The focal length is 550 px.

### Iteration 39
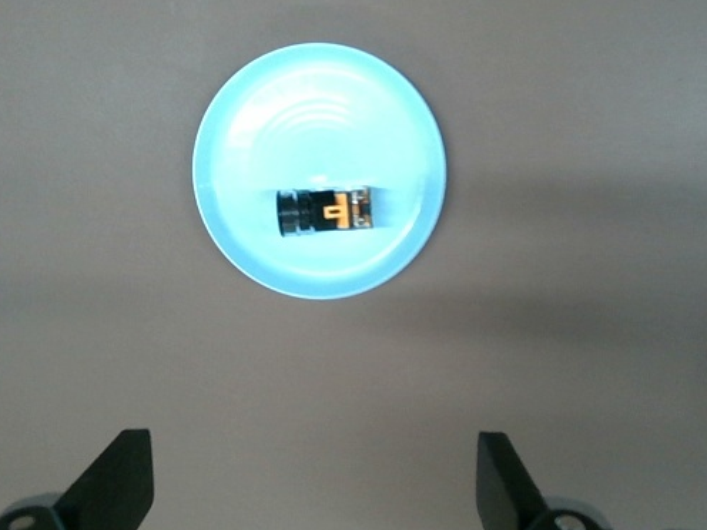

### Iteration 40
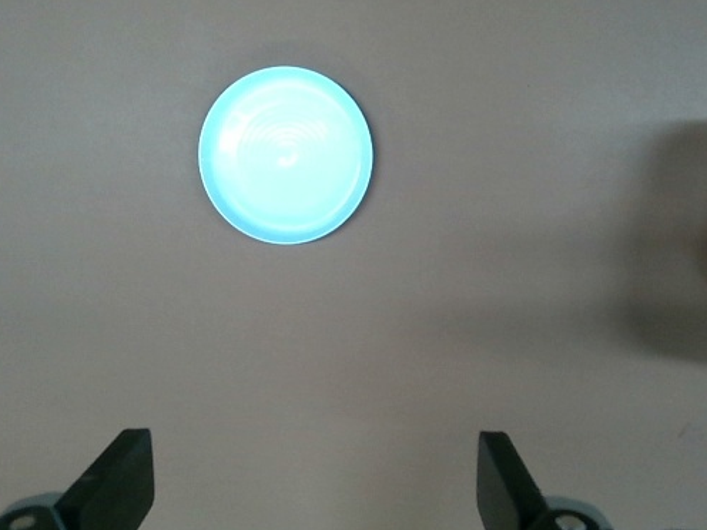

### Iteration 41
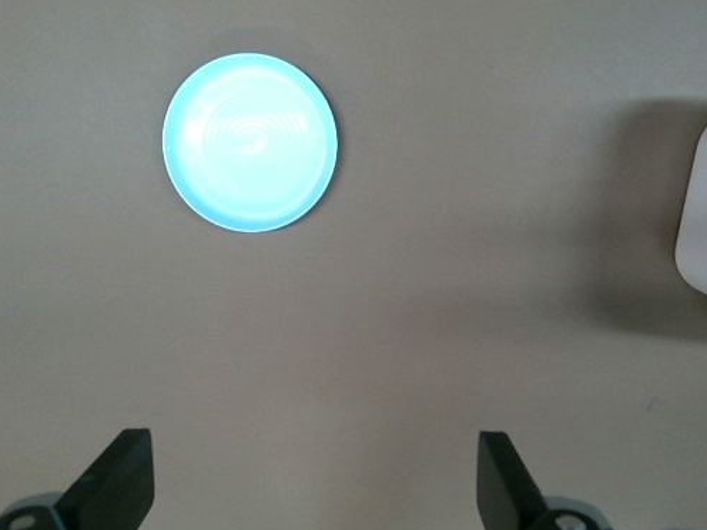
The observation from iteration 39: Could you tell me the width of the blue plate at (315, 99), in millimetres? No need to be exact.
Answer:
Probably around 186 mm.
